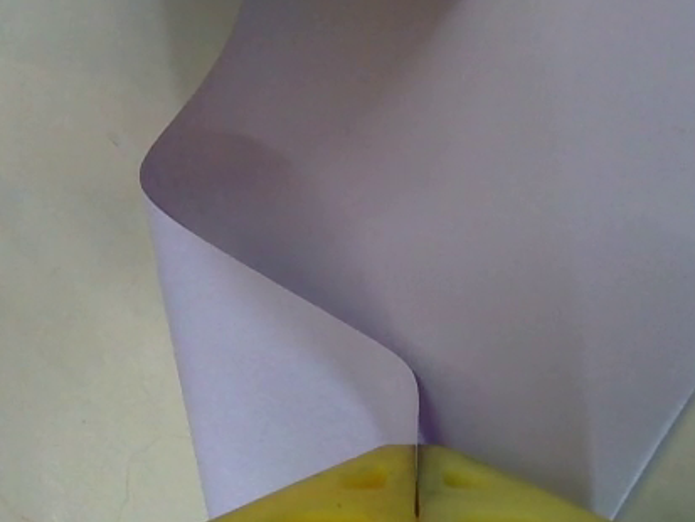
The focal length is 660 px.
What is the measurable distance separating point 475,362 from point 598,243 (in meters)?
0.025

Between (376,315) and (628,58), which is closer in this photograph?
(628,58)

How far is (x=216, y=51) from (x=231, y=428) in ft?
0.234

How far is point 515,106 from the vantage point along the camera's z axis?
0.088 metres

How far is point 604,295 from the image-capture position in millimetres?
81

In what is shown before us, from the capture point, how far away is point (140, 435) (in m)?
0.151

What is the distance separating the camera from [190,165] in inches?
5.30

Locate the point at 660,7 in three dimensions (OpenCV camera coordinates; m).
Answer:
(0.037, -0.030, 0.075)

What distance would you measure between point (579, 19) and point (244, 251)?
70 mm

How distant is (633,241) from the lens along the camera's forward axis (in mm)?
78

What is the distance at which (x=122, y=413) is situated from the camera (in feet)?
0.510

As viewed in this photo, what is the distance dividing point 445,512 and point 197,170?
0.283ft

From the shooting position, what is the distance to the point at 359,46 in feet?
0.346

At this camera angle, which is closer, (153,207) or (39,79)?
(153,207)

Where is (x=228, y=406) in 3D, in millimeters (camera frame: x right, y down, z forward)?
(-22, 27, 125)

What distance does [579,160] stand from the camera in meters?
0.083

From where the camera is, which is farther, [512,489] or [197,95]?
[197,95]
